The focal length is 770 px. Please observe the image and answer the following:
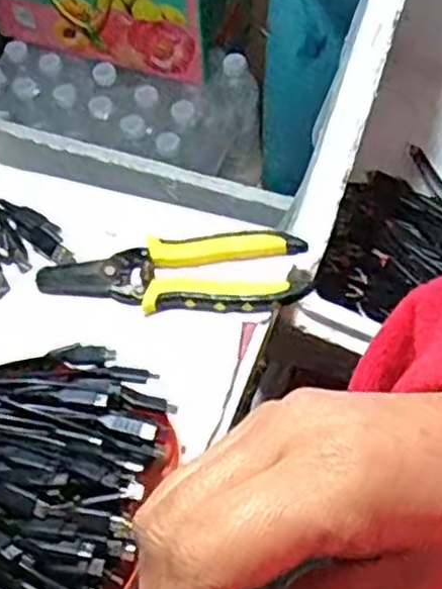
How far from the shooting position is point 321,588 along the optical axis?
0.640ft

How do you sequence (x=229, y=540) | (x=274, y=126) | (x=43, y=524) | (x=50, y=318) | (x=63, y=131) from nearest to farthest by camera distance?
(x=229, y=540), (x=43, y=524), (x=50, y=318), (x=274, y=126), (x=63, y=131)

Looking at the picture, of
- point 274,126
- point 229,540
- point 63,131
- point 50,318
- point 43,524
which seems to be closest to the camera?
point 229,540

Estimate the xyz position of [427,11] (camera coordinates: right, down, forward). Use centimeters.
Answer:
(18.1, -24.8, 69.2)

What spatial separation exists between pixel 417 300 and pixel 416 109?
57.2 centimetres

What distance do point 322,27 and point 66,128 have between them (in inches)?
15.29

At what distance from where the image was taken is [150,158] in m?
0.967

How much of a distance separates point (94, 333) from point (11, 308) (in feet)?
0.193

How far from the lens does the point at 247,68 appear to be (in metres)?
1.058

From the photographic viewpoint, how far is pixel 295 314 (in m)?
0.520

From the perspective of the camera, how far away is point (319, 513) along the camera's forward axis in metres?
0.179

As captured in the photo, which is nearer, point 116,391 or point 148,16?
point 116,391

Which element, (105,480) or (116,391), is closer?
(105,480)

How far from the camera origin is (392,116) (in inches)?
32.41

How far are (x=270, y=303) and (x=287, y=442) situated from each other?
278 mm

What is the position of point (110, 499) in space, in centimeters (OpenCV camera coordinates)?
(-5.2, 9.6, 35.7)

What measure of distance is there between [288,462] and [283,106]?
74.2 cm

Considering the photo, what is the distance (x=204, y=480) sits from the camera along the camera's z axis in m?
0.198

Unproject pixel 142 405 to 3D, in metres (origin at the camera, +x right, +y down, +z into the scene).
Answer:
(-0.042, 0.059, 0.404)

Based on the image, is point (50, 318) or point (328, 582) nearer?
point (328, 582)

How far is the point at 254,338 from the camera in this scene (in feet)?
1.524

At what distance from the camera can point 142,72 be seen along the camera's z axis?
103.9 centimetres

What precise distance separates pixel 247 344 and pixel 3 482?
0.555 ft
